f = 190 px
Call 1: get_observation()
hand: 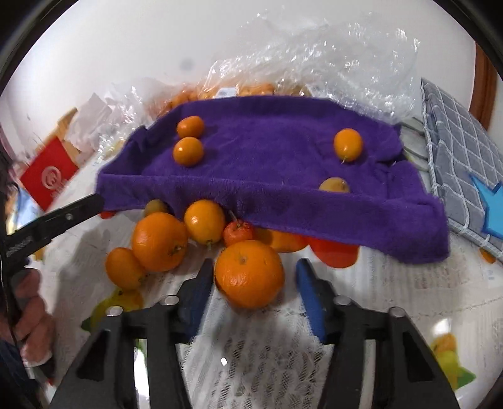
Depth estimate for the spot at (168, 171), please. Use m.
approx. 0.208 meters
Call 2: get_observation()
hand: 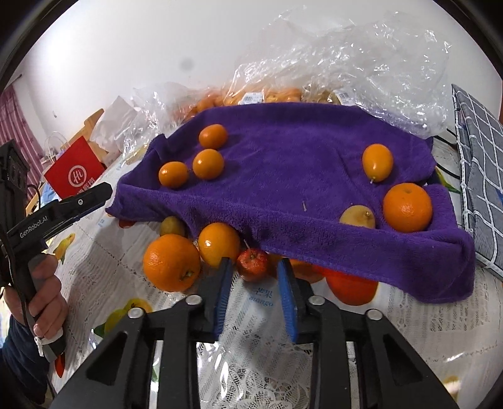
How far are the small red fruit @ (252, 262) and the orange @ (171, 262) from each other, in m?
approx. 0.052 meters
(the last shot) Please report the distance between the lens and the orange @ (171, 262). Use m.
approx. 0.113 meters
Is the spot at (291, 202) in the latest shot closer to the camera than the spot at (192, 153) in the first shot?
yes
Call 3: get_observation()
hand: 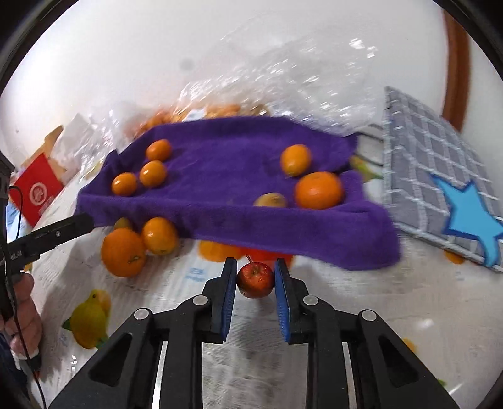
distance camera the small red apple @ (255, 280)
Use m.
approx. 0.107 meters
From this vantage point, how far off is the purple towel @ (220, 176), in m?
approx. 0.224 meters
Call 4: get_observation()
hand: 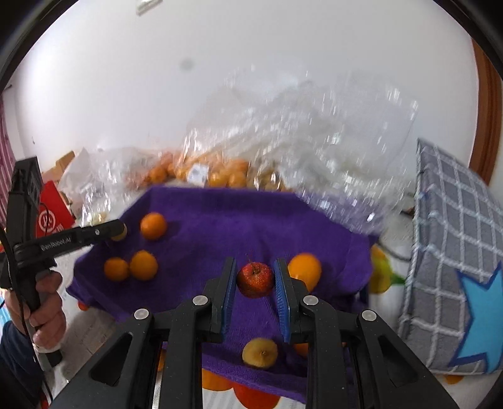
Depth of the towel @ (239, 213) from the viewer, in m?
approx. 0.267 meters
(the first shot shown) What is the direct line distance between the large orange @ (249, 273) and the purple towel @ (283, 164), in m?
approx. 0.127 meters
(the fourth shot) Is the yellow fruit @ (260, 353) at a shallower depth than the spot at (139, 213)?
yes
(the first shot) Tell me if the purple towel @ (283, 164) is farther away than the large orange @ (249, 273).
yes
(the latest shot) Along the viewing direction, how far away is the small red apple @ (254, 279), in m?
approx. 0.110 meters
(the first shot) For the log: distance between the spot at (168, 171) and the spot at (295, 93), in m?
approx. 0.237 meters
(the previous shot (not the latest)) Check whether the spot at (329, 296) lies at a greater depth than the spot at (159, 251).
no
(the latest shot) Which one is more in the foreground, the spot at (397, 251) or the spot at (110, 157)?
the spot at (397, 251)
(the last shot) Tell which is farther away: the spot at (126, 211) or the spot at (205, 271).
the spot at (126, 211)
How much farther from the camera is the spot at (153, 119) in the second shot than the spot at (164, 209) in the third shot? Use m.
0.183 meters
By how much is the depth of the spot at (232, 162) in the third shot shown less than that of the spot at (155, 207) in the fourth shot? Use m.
0.052 meters
